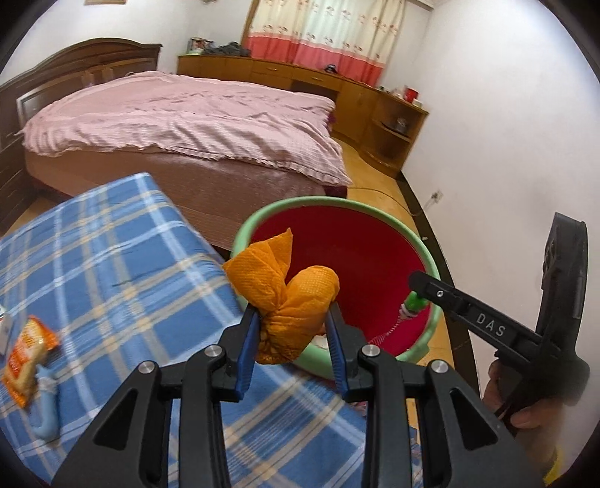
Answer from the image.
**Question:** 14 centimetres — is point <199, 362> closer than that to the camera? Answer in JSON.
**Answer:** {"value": true}

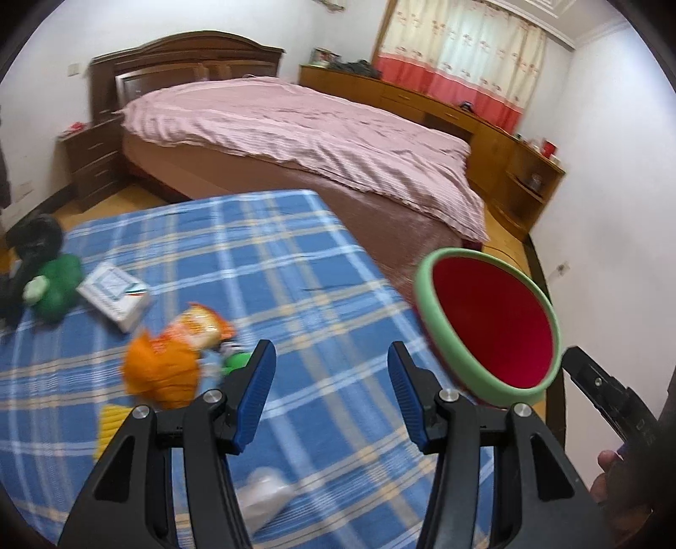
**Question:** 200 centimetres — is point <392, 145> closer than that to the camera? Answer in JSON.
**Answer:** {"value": true}

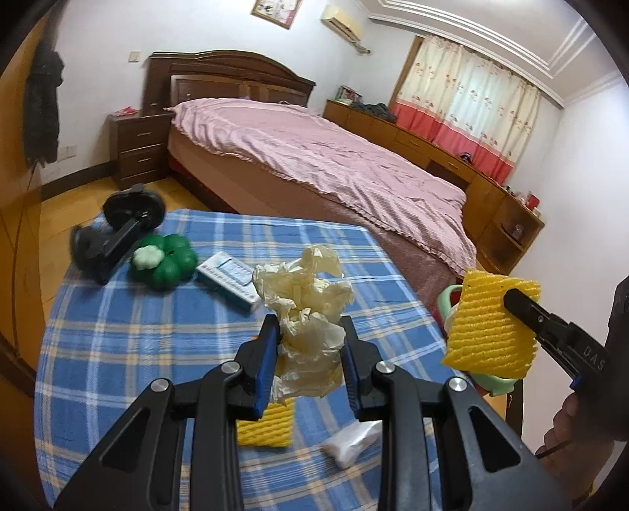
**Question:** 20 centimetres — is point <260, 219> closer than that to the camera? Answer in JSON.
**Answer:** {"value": false}

